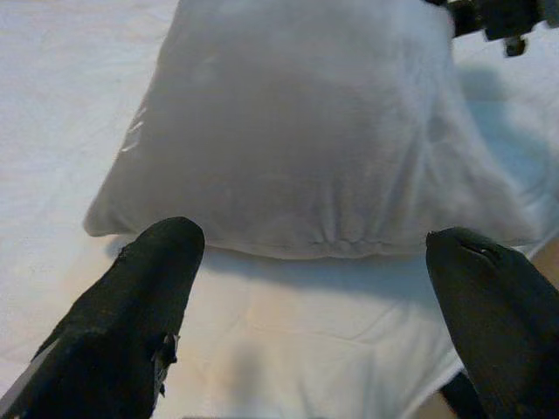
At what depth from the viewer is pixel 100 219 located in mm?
228

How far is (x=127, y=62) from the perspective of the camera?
440 millimetres

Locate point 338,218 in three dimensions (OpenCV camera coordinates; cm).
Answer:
(2.8, 0.5, 19.1)

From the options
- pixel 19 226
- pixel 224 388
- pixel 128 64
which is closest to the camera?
pixel 224 388

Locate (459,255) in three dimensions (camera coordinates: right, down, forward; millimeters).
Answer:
(41, 11, 85)

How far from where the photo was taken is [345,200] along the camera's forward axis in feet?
0.605

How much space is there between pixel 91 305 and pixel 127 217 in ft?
0.559

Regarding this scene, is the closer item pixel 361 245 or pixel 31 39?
pixel 361 245

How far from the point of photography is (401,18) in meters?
0.191

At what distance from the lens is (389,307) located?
0.826 feet

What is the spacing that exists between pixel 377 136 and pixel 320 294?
0.126 m

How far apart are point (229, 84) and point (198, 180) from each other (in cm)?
5.5

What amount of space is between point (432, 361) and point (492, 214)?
129 millimetres

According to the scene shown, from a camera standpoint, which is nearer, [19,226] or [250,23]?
[250,23]

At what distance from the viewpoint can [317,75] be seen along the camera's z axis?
179 mm

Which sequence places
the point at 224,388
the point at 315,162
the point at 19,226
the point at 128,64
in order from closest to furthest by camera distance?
1. the point at 315,162
2. the point at 224,388
3. the point at 19,226
4. the point at 128,64

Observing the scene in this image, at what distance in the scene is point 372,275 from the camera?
0.848ft

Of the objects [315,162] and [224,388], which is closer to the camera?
[315,162]

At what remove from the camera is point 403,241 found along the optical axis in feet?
0.632

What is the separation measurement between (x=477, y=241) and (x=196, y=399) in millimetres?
200

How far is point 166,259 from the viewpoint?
0.251 ft

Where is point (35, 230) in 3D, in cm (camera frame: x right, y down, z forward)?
(-21.2, 1.7, 29.9)

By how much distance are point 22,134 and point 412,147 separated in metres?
0.402
